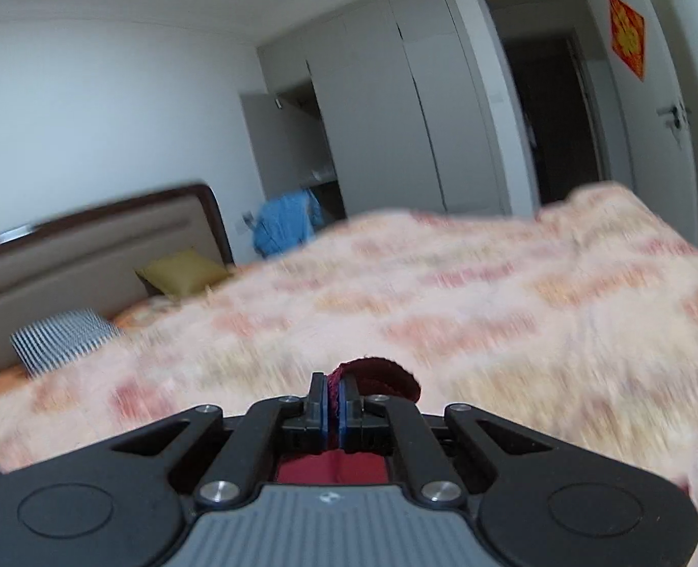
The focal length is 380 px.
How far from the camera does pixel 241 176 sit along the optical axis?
2731 millimetres

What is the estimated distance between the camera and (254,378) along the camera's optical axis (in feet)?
1.946

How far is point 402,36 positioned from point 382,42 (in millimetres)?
172

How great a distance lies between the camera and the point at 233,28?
8.572ft

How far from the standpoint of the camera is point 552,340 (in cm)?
47.0

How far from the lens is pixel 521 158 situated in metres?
2.363

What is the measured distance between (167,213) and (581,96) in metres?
4.071

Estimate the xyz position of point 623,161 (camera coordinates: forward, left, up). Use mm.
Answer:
(2793, -2662, 1184)

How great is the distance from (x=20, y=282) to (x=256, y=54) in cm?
276.8

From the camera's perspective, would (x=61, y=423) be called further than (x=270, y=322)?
No

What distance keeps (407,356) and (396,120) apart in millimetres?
2479

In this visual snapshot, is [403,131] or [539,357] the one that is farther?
[403,131]

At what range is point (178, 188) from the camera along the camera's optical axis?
203.4 cm

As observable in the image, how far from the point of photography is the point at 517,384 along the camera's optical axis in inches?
15.99

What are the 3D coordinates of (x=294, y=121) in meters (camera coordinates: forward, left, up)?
(3.297, 0.500, 1.522)

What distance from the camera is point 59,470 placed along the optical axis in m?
0.048

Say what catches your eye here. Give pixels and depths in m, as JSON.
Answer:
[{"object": "grey wardrobe", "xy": [403, 115], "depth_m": 2.594}, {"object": "checked pillow", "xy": [62, 337], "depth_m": 1.045}, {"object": "yellow pillow", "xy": [182, 271], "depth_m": 1.761}, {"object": "blue garment", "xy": [286, 222], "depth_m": 2.733}, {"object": "dark open doorway", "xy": [551, 115], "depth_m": 3.365}]

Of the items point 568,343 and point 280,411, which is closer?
point 280,411
